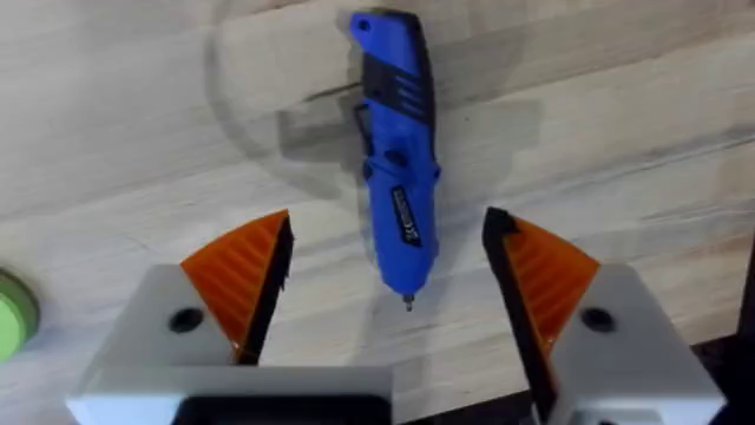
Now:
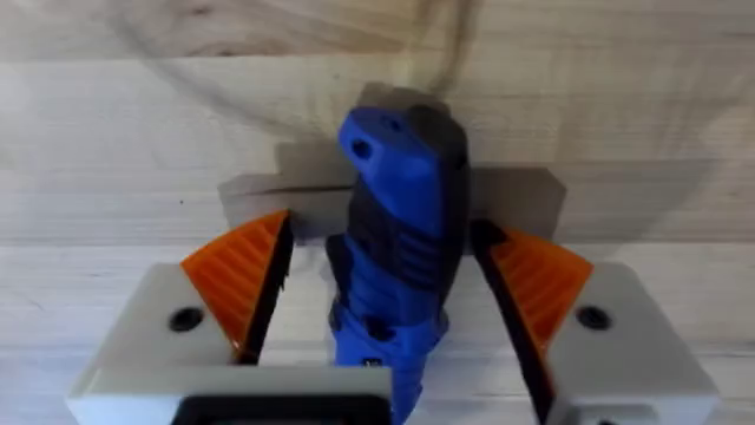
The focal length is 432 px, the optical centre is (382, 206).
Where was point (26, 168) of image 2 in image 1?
[153, 116]
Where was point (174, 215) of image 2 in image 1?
[248, 133]
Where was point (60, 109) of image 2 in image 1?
[178, 65]
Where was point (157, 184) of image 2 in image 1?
[237, 110]
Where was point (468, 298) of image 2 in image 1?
[453, 160]
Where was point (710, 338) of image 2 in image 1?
[624, 157]
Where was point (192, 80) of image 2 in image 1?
[257, 28]
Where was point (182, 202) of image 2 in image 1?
[253, 121]
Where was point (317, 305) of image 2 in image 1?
[352, 193]
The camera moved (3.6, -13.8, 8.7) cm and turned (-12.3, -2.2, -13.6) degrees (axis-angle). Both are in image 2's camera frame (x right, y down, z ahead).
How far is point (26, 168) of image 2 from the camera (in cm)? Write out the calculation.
In image 1: (153, 116)
Lens distortion: small
Corrected for the turn = (153, 116) rotated by (12.3, 2.2, 13.6) degrees = (196, -38)
Parallax in y = -38 - 168 = -206 px
Pixels from centre = -38 - 206 = -244 px
Depth = (focal length × move down - pixels from centre × move ahead) / parallax = (432 × (-13.8) - (-244) × 8.7) / (-206) = (-5961.6 - (-2122.8)) / (-206) = -3838.8 / (-206) = 18.6 cm
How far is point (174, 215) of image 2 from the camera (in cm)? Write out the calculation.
In image 1: (248, 133)
Lens distortion: small
Corrected for the turn = (248, 133) rotated by (12.3, 2.2, 13.6) degrees = (291, 4)
Parallax in y = 4 - 215 = -211 px
Pixels from centre = 4 - 206 = -202 px
Depth = (focal length × move down - pixels from centre × move ahead) / parallax = (432 × (-13.8) - (-202) × 8.7) / (-211) = (-5961.6 - (-1757.4)) / (-211) = -4204.2 / (-211) = 19.9 cm
